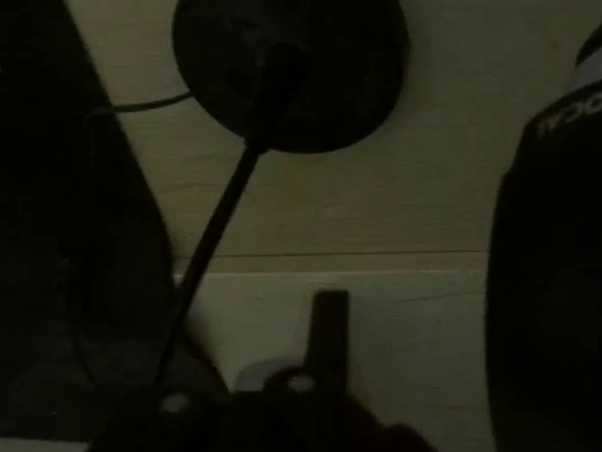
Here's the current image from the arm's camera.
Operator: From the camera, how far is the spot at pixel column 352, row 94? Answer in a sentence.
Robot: The camera is separated from the spot at pixel column 352, row 94 by 40.1 cm.
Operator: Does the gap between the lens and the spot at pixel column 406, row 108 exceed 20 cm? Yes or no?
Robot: Yes
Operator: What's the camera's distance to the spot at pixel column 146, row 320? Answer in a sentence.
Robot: From where the picture was taken, the spot at pixel column 146, row 320 is about 58.9 cm away.
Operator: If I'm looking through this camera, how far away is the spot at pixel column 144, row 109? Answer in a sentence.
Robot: In this image, the depth of the spot at pixel column 144, row 109 is roughly 45.9 cm.
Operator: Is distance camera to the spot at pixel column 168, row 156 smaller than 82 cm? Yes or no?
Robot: Yes
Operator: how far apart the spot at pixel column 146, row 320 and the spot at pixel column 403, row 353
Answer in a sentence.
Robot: The distance of the spot at pixel column 146, row 320 from the spot at pixel column 403, row 353 is about 19.4 cm.
